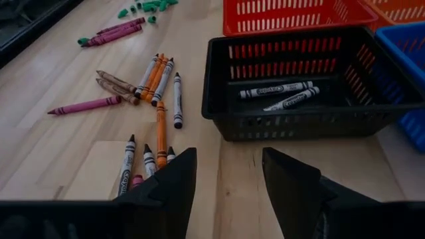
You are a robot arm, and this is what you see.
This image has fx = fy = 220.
Prompt: Quick sanity check: is the black basket at (292, 79) closer than 320 millimetres to the end effector tips?
Response: Yes

